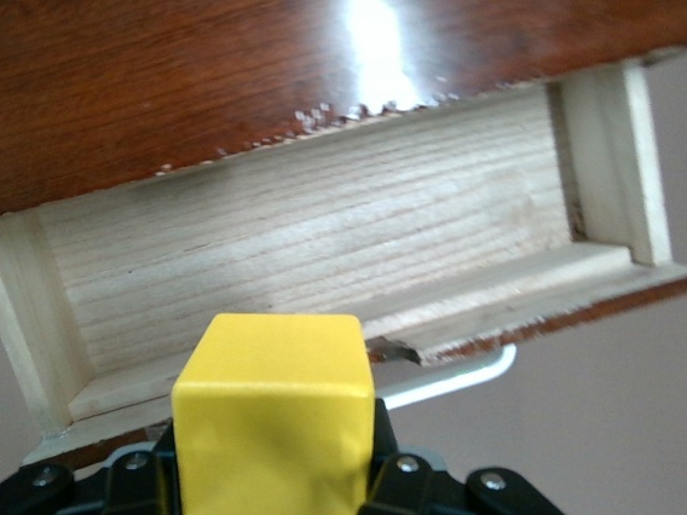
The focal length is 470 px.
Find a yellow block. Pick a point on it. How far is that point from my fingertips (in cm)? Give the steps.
Where the fingertips would meet: pixel (287, 423), depth ≈ 16.4 cm
Yellow block: pixel (273, 391), depth ≈ 11.6 cm
Ahead = object depth - fingertip depth = 11.6 - 16.4 = -4.8 cm
Right of the fingertips ≈ 0.0 cm
Down from the fingertips ≈ -2.6 cm
Total distance = √(ahead² + right² + down²) = √((-4.8)² + 0.0² + (-2.6)²) = 5.5 cm
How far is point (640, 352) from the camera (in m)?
0.43
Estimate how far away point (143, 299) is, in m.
0.27
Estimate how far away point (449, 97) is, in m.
0.18
